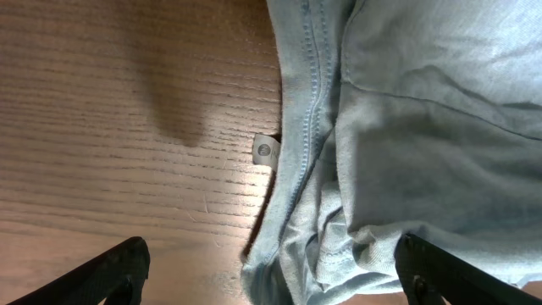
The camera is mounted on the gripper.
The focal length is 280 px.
the garment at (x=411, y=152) from gripper fingertips - 7.9 centimetres
gripper-frame up/down to the small pale tag - 1.4 centimetres up
